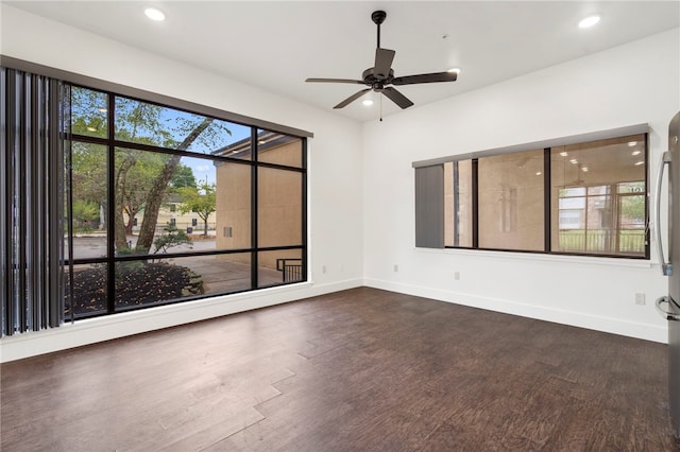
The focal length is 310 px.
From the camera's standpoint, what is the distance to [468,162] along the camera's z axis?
495 cm

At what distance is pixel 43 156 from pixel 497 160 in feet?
18.1

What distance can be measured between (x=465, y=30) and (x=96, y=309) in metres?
5.03

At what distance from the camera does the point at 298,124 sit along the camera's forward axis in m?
5.24

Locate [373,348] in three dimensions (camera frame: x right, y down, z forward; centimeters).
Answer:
(35, 127, 321)

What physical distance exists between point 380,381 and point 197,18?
12.5 ft

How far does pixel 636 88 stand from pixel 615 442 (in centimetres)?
364

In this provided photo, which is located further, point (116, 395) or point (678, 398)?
point (116, 395)

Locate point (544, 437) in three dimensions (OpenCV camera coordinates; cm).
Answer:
(124, 129, 189)

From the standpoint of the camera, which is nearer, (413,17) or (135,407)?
(135,407)

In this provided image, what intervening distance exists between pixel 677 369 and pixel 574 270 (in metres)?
2.29

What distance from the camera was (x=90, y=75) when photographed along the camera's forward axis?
3.31m

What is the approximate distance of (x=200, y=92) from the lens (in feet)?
13.5

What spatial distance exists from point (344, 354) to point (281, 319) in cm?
137

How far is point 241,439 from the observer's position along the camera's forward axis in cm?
188

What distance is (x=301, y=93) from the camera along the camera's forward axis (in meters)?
4.91

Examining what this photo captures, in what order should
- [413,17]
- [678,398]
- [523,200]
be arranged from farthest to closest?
[523,200] → [413,17] → [678,398]

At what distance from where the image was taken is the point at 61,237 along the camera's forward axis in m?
3.10

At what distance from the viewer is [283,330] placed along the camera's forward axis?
3746 millimetres

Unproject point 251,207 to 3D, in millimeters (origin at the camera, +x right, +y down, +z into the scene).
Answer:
(-1360, -285, 4766)

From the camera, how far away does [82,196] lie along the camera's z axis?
3365mm

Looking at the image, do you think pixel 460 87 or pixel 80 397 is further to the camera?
pixel 460 87

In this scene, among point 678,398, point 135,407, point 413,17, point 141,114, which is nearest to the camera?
point 678,398
